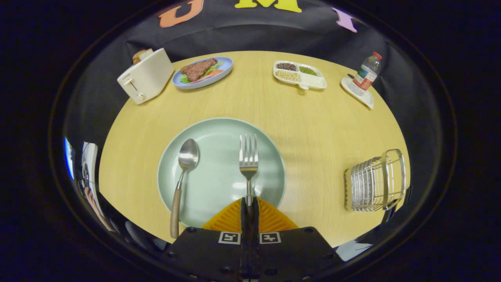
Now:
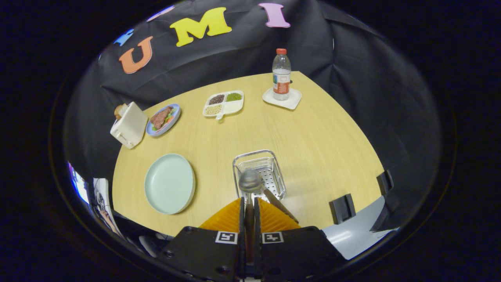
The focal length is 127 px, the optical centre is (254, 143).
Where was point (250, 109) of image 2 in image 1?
[331, 91]
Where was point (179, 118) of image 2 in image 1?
[230, 74]
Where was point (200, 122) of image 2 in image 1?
[268, 84]
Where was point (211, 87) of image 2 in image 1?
[268, 53]
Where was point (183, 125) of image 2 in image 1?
[239, 83]
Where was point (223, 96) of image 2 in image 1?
[294, 66]
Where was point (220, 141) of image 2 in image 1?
[307, 117]
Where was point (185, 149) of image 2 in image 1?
[247, 115]
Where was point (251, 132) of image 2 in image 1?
[340, 117]
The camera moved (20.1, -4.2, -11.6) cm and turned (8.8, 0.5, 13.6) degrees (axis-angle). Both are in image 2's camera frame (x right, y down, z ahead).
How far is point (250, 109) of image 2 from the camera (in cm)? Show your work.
Match in image 1: (331, 91)
Lens distortion: too large to triangulate
Depth by eye ~ 44.4 cm
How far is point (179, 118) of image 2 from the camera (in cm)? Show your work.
Match in image 1: (230, 74)
Lens distortion: too large to triangulate
Depth by eye ~ 48.1 cm
